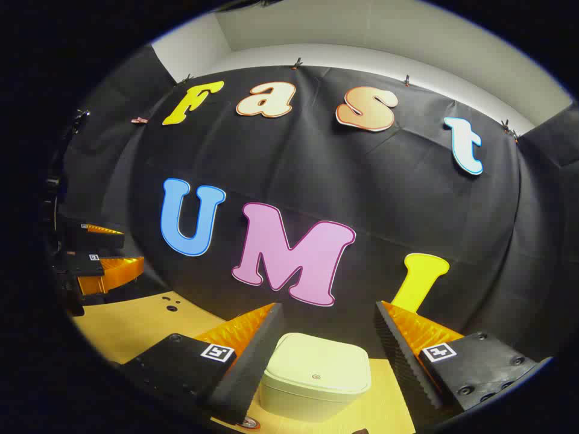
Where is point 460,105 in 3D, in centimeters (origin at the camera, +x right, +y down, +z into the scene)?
(63.8, -53.5, 41.5)

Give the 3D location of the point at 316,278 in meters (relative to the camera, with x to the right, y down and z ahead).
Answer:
(0.075, 0.202, 0.539)

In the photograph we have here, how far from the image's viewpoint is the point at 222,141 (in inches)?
25.43

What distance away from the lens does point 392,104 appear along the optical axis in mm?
493

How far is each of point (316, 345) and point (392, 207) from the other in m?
0.449

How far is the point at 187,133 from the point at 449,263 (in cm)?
111.1

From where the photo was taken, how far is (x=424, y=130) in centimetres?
46.2

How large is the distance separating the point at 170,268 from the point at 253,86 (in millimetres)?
954

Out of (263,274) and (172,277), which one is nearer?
(263,274)

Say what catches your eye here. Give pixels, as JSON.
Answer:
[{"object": "bin", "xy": [315, 377]}]

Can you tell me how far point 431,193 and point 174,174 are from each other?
92.7cm

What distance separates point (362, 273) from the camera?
1.656 ft

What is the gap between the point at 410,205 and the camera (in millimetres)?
470

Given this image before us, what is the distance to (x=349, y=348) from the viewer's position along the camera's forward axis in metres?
0.324

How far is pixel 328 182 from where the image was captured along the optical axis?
0.541 metres

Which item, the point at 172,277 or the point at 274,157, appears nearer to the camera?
the point at 274,157

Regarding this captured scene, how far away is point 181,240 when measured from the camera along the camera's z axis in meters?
0.677
